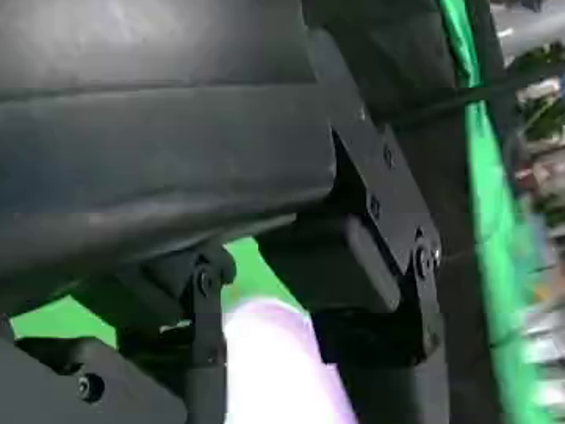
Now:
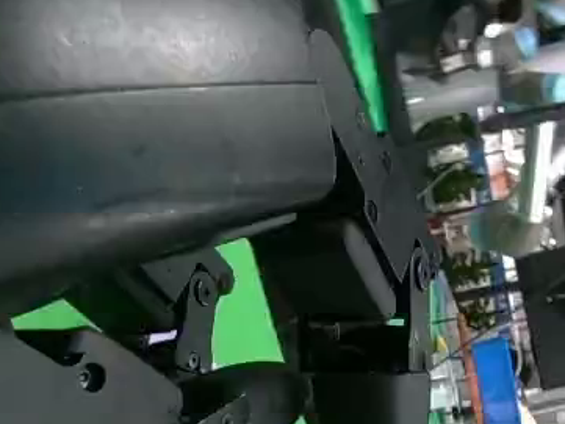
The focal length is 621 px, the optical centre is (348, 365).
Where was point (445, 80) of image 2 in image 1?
[538, 6]
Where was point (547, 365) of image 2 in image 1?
out of view
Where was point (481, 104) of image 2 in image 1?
out of view
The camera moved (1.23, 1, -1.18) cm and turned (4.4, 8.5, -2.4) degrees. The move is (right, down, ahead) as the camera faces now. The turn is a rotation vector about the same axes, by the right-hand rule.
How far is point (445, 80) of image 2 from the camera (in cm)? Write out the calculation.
Match in image 1: (538, 6)
Lens distortion: too large to triangulate
Depth ~ 146.8 cm
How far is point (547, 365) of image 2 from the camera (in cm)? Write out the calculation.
Match in image 1: out of view, so can't triangulate
Depth ~ 230.6 cm
